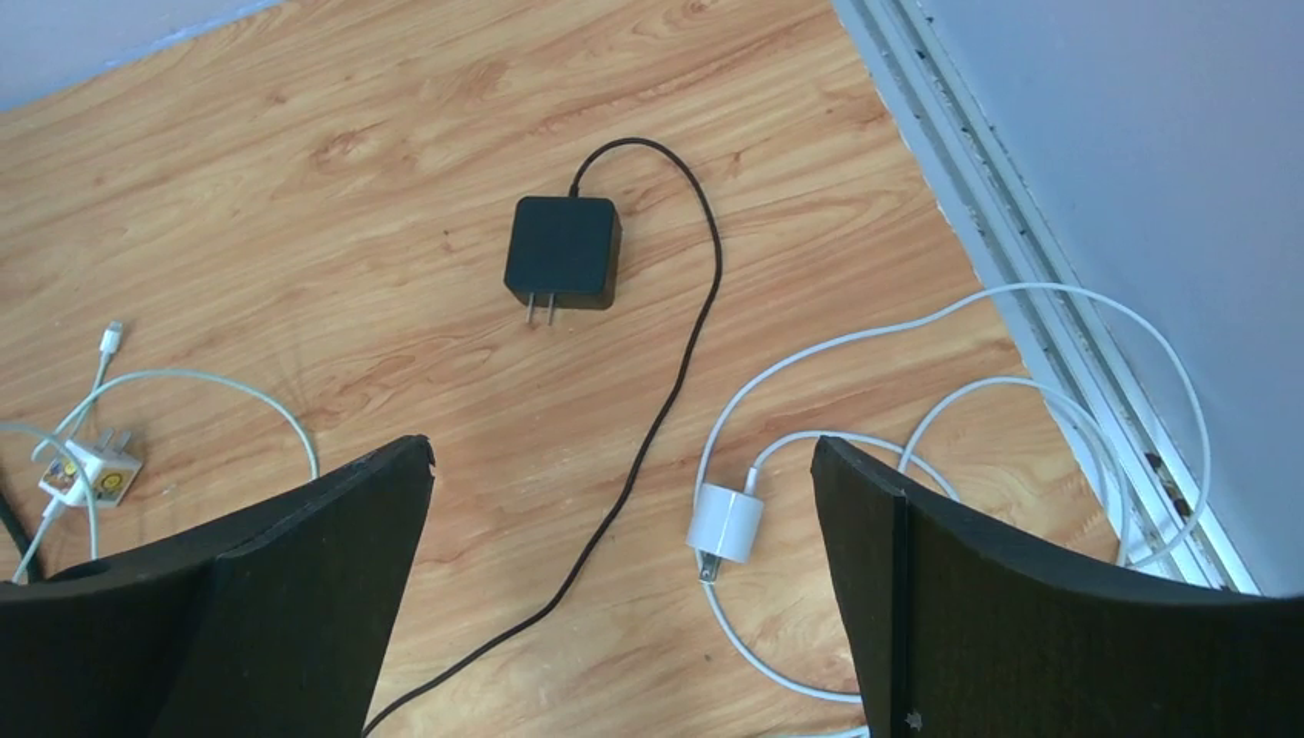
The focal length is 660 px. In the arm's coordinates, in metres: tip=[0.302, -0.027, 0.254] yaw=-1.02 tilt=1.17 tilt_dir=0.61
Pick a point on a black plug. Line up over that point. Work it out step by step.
Black plug: pixel (563, 252)
Going straight down, the gripper lands at: (692, 520)
Gap right in the image ≈ -0.072 m
Gap up in the image ≈ 0.156 m
Image right, in the arm's axes = (cos(yaw), sin(yaw)) = (cos(-1.02), sin(-1.02)) = (0.523, -0.852)
Image up, in the arm's axes = (-sin(yaw), cos(yaw)) = (0.852, 0.523)
Move = gap right · image right + gap up · image up = -0.072 · (0.523, -0.852) + 0.156 · (0.852, 0.523) = (0.095, 0.143) m
Target = tip + move = (0.302, -0.027) + (0.095, 0.143) = (0.397, 0.116) m
Distance to move = √(0.095² + 0.143²) = 0.172 m
Already lined up (within 0.02 m)? 0.172 ≥ 0.02, so no
